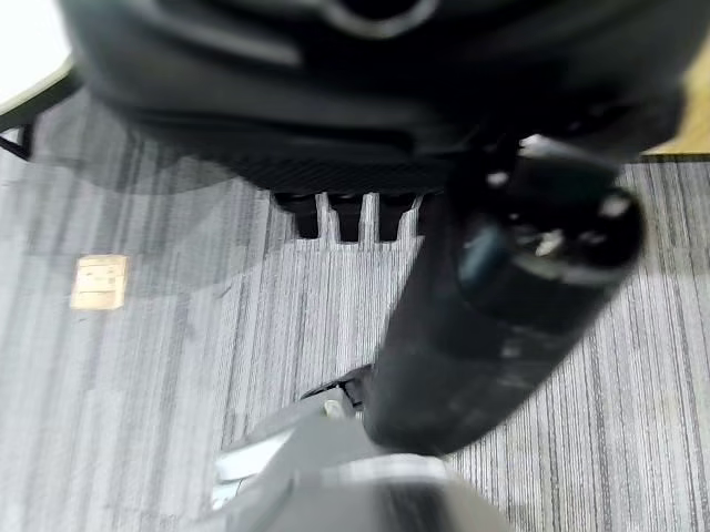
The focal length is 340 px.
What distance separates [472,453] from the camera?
1.789 feet

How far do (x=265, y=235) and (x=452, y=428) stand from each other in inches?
25.87

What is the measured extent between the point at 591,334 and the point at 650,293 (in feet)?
0.40

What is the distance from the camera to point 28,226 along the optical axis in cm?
76.2

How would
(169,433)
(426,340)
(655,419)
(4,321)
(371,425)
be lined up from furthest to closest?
1. (4,321)
2. (169,433)
3. (655,419)
4. (371,425)
5. (426,340)

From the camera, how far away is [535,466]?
0.53 meters

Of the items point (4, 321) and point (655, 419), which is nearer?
point (655, 419)

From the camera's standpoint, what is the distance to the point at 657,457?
51.1 cm

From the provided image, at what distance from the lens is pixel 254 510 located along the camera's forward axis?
10.5cm

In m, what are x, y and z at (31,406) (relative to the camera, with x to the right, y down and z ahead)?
(-0.675, 0.257, 0.656)

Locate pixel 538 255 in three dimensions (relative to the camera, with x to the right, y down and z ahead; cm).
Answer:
(2.2, -0.3, 4.4)

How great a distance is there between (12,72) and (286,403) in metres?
0.55

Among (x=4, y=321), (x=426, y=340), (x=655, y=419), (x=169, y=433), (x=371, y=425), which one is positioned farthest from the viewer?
(x=4, y=321)

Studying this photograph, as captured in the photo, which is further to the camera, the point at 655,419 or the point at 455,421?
the point at 655,419

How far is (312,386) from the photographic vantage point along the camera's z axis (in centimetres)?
59.1

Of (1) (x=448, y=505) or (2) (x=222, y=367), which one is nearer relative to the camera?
(1) (x=448, y=505)

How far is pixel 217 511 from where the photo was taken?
13.3 cm

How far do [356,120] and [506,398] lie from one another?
55 millimetres

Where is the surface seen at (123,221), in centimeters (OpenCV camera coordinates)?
(-53.7, -12.2, 72.8)

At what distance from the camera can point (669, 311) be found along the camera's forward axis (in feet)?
1.82

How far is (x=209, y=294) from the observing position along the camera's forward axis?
0.66 metres

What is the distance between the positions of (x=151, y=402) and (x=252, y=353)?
211 millimetres

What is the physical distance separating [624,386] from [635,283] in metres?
0.17
